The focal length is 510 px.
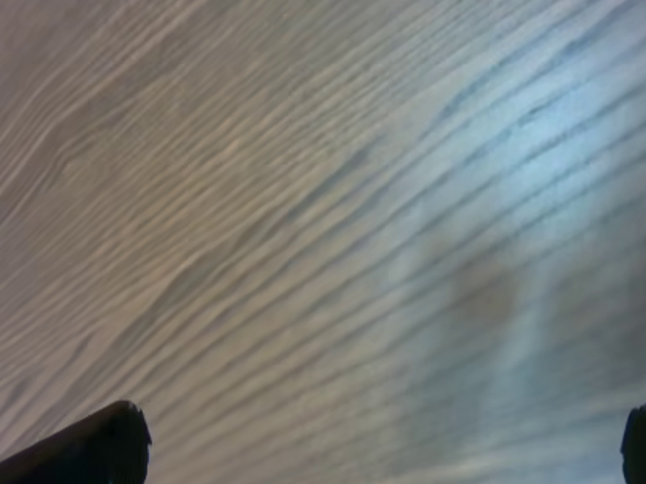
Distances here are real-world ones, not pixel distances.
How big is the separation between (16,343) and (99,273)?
0.307ft

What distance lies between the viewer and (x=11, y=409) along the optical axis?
34.1 cm

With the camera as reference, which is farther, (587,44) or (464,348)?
(464,348)

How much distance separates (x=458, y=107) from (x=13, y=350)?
303mm

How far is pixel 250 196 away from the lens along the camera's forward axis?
0.226 metres

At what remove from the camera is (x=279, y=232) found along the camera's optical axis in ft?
0.724

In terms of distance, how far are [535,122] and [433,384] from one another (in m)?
0.104

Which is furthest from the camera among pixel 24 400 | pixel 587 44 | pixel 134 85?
pixel 24 400

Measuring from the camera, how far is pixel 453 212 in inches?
7.10

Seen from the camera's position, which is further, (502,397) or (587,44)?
(502,397)

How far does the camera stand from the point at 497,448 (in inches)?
7.21

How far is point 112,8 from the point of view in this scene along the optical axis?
0.253 metres

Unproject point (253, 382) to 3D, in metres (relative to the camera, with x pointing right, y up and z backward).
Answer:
(-0.031, -0.065, -0.239)

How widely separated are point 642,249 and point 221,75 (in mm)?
179

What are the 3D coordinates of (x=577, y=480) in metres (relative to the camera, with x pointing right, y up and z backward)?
(0.090, -0.085, -0.170)

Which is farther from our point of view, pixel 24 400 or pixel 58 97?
pixel 24 400

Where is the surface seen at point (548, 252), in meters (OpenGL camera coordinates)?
(0.077, -0.004, -0.165)

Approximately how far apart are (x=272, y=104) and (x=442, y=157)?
7.7 centimetres

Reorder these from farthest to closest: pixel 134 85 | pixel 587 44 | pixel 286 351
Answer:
pixel 134 85 > pixel 286 351 > pixel 587 44

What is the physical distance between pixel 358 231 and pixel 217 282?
78 millimetres

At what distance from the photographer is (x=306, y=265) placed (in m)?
0.216

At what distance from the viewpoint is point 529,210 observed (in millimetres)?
167

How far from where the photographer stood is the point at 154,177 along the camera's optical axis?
253mm
